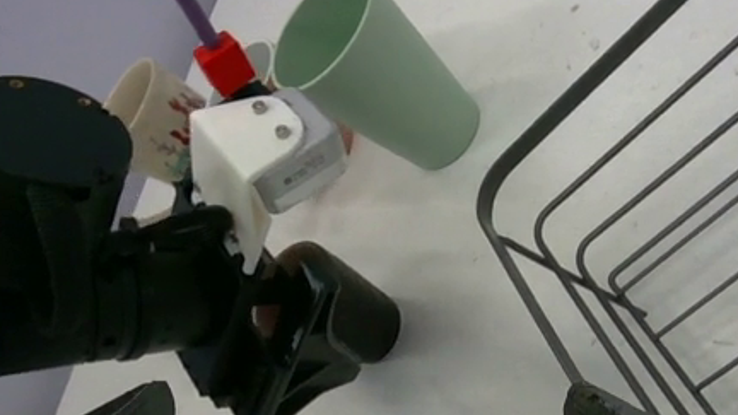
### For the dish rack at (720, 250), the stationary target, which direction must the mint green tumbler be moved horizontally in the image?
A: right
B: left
A: right

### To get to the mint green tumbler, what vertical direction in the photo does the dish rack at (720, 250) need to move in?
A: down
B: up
B: up

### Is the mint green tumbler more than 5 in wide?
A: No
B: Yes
A: No

